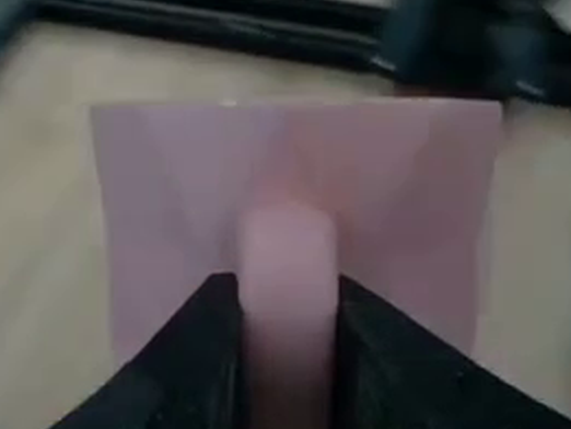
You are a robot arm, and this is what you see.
Q1. Is point (423, 149) nearer the camera than point (324, 44) is?
A1. yes

Q2. Is point (526, 403) nearer the camera than point (31, 329) is?
A2. yes

Q3. please estimate depth for point (33, 209)
I need it in metres. Digits only.
A3. 0.467

Q4. From the camera, how far is point (504, 342)? I need it in metres. Digits only.
A4. 0.421

Q5. What's the distance to point (208, 335) from the camera position? I need it in metres. Digits only.
A5. 0.082

